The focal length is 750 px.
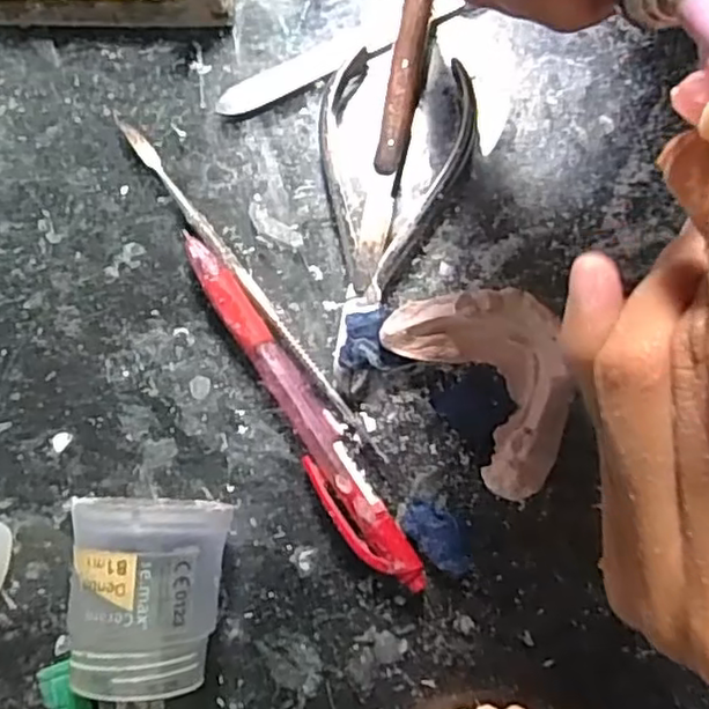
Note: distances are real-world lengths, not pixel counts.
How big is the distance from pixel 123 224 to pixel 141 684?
15.4 centimetres

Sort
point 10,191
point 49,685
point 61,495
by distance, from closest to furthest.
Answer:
point 49,685, point 61,495, point 10,191

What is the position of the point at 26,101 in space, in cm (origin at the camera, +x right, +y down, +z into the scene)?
(-12.2, -9.5, 28.5)

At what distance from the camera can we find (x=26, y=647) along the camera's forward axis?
0.242m

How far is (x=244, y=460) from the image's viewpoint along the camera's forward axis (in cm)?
24.8

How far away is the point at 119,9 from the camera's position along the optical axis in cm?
28.1

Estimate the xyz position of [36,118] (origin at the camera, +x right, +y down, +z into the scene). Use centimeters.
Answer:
(-11.8, -8.8, 28.3)

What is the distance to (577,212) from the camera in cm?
25.8

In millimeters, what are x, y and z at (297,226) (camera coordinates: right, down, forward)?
(-20, -45, 265)

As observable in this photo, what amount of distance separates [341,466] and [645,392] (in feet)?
0.420

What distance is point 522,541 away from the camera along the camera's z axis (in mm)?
234

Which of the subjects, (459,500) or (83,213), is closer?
(459,500)

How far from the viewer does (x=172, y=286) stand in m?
0.265

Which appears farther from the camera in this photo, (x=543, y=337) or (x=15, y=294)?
(x=15, y=294)

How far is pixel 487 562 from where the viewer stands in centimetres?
23.4

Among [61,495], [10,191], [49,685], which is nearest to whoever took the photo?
[49,685]

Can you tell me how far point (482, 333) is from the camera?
0.239 m

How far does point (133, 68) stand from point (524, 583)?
0.761 feet

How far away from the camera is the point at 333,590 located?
9.32 inches

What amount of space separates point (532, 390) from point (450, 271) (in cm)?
5.1

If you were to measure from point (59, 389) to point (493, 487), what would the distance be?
0.149m

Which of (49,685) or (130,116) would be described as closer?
(49,685)

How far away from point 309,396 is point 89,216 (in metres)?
0.105
